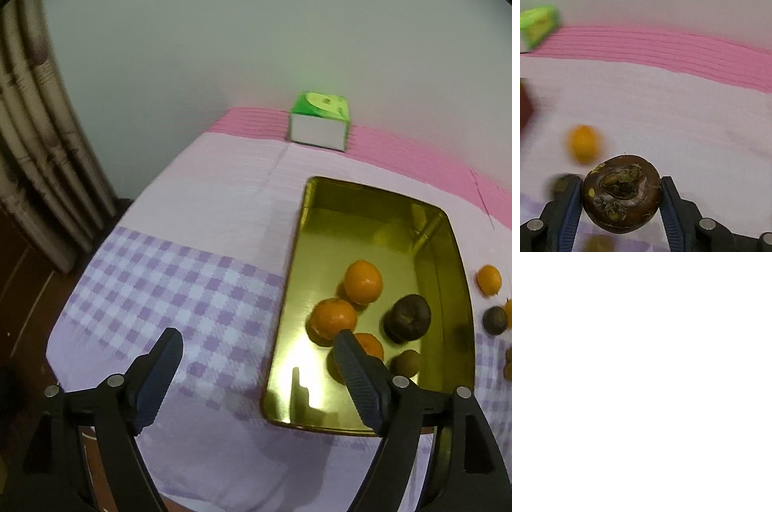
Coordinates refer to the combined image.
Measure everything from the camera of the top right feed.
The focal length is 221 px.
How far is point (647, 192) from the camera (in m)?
0.103
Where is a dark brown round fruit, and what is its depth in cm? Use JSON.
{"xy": [621, 193], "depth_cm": 10.1}
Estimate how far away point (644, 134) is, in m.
0.241
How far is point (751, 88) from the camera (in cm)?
27.9
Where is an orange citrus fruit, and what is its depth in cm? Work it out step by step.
Position in the image: (583, 145)
Edges: (584, 125), (584, 164)
Span in pixels = 164 - 125 = 39 px
Physical span: about 3.9 cm
Depth = focal length * physical span / span in pixels = 221 * 3.9 / 39 = 22.1 cm
